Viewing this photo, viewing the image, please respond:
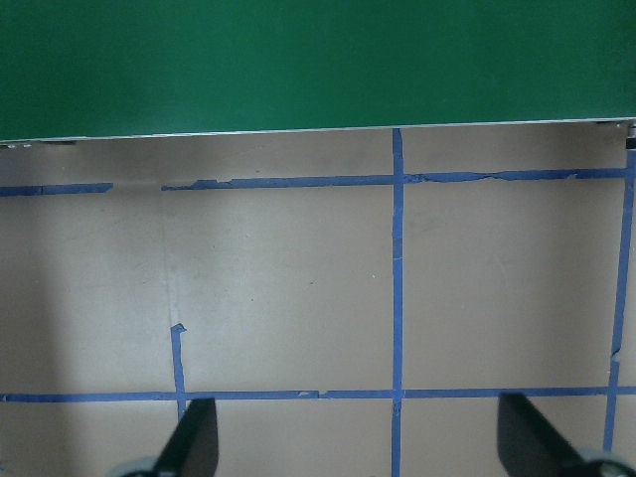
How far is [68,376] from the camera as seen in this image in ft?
1.74

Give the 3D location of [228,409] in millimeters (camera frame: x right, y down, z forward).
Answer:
(-108, 199, 530)

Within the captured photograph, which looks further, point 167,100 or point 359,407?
point 359,407

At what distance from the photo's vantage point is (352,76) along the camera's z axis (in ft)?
1.31

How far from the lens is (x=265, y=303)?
508 mm

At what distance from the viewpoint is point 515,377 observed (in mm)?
514

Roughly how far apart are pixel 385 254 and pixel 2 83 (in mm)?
395

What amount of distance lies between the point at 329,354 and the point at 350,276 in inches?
3.63

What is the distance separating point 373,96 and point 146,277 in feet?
1.02

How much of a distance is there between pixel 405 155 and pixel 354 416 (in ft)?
0.98

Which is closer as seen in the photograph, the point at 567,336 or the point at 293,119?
the point at 293,119

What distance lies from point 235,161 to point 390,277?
0.21 metres

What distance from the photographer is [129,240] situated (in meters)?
0.50

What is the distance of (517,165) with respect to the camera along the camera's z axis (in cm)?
47.7

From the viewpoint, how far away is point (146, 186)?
19.32 inches

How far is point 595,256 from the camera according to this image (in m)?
0.49

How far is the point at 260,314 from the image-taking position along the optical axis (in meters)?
0.51

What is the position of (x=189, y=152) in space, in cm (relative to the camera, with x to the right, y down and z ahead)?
(-14.0, -9.0, 48.4)

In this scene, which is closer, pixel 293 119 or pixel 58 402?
pixel 293 119

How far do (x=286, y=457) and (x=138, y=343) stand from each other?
21.7cm

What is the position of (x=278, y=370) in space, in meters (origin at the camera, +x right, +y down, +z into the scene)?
(-0.049, 0.150, 0.520)
